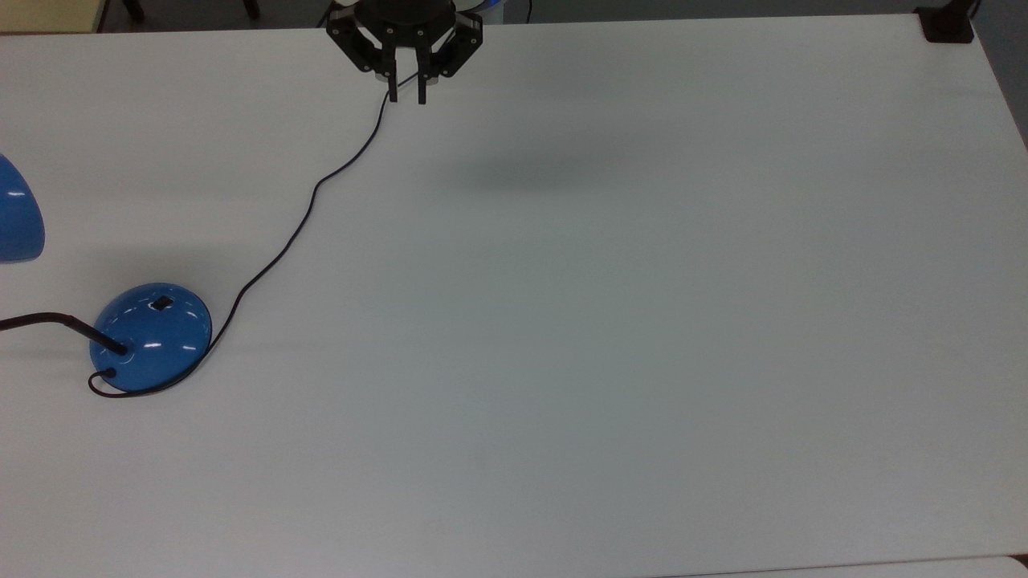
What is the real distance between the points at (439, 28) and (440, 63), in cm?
4.8
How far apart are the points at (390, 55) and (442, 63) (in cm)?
4.9
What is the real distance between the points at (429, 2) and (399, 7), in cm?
2.3
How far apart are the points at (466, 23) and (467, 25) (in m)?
0.002
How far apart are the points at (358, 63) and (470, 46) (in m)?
0.101
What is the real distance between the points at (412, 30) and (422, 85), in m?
0.071
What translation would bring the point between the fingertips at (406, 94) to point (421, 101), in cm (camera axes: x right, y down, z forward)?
1.5, 0.9, -0.6
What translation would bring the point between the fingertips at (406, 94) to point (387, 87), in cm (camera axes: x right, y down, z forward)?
-1.5, -0.1, -2.1
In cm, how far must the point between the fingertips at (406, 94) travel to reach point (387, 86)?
2.7
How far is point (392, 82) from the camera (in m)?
0.663
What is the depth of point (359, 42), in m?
0.624
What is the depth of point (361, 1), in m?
0.578
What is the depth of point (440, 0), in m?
0.559
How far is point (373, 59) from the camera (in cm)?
64.1
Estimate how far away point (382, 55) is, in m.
0.622
